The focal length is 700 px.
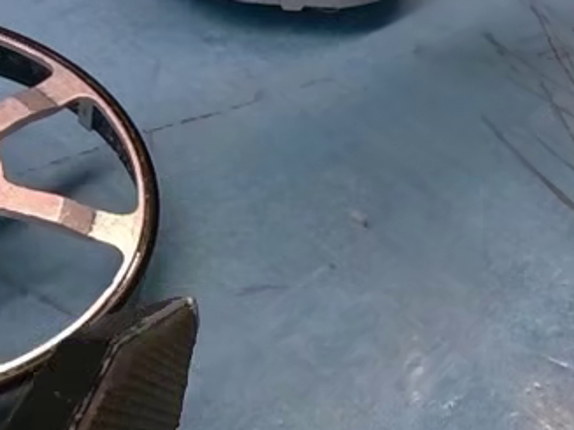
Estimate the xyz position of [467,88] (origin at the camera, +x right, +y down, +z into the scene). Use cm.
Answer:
(5.2, -3.6, 19.6)

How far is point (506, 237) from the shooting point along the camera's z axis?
0.514 feet

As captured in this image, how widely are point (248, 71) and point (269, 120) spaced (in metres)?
0.022

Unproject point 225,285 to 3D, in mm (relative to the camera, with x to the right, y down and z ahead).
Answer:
(-12, 15, 144)

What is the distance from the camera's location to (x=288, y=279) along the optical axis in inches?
5.71

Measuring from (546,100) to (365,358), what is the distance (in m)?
0.105

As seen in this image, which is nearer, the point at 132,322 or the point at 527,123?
the point at 132,322

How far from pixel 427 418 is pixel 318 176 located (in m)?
0.067

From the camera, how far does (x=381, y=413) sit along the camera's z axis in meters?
0.124

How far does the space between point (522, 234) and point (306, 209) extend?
5.1cm

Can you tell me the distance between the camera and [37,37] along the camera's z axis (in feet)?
0.670

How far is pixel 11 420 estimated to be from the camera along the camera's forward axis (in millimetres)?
68

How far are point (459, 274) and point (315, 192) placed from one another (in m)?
0.039

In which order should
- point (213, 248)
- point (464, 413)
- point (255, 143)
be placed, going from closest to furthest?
point (464, 413)
point (213, 248)
point (255, 143)

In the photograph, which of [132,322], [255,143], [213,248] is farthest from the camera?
[255,143]

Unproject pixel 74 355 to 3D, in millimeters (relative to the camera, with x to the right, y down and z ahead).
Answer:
(-23, 15, 78)

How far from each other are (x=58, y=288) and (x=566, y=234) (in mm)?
113

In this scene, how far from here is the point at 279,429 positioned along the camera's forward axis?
0.399 feet

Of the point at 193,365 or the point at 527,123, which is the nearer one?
the point at 193,365

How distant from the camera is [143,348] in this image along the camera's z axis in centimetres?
8.3

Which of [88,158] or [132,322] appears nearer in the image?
[132,322]

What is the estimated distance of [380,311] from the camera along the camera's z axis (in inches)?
5.52

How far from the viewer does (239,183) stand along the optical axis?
0.542ft
